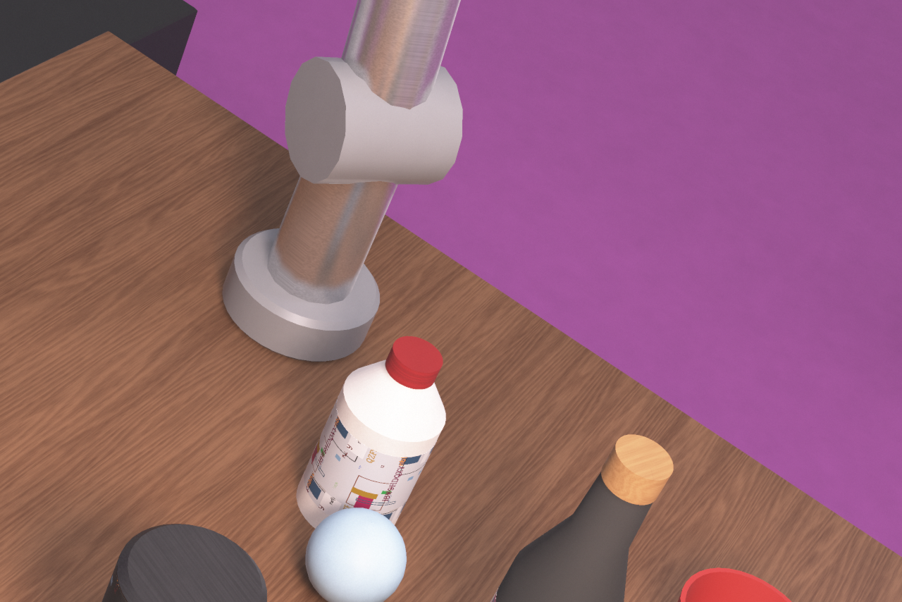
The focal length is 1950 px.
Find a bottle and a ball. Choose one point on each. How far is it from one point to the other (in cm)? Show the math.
Bottle: at (376, 435), depth ~ 109.4 cm
Ball: at (356, 557), depth ~ 106.8 cm
Difference across the image ~ 6.5 cm
Depth difference = 109.4 - 106.8 = 2.6 cm
Total distance = sqrt(difference across the image**2 + depth difference**2) = sqrt(6.5**2 + 2.6**2) = 7.0 cm
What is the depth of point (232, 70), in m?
3.23
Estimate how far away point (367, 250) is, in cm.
124.6
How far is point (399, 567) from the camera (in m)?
1.08
